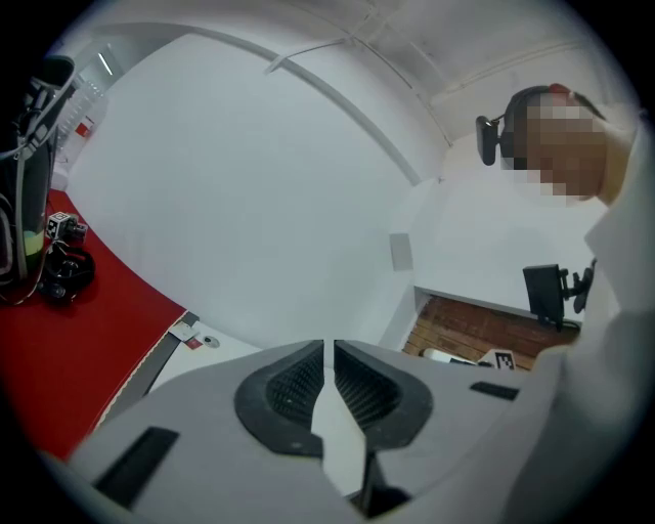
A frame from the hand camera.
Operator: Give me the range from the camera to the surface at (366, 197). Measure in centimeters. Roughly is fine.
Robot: 86cm
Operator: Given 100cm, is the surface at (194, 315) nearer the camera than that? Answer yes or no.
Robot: yes
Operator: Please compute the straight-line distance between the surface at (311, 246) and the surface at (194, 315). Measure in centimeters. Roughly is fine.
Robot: 64cm
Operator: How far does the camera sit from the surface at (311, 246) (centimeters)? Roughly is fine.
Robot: 75cm
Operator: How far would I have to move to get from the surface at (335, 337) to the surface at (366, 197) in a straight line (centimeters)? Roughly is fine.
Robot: 85cm
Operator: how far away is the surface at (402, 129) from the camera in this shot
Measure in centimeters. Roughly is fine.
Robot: 87cm
